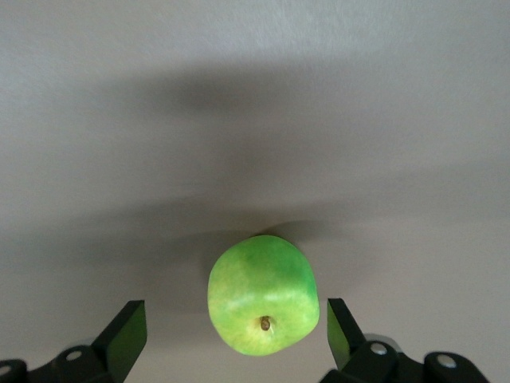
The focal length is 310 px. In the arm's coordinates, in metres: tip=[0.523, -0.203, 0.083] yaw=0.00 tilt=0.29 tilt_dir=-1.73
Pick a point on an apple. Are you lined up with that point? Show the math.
Apple: pixel (263, 293)
Where the gripper would land: (243, 252)
Error right in the image ~ 0.014 m
Error up in the image ~ -0.016 m
Image right, in the arm's axes = (cos(yaw), sin(yaw)) = (cos(0.00), sin(0.00)) = (1.000, 0.000)
Image up, in the arm's axes = (-sin(yaw), cos(yaw)) = (0.000, 1.000)
Move = error right * image right + error up * image up = 0.014 * (1.000, 0.000) + (-0.016) * (0.000, 1.000) = (0.014, -0.016) m
Goal = tip + move = (0.523, -0.203) + (0.014, -0.016) = (0.537, -0.219) m
Length of the move = sqrt(0.014**2 + (-0.016)**2) = 0.021 m
Lined up (within 0.02 m)? 0.021 >= 0.02, so no
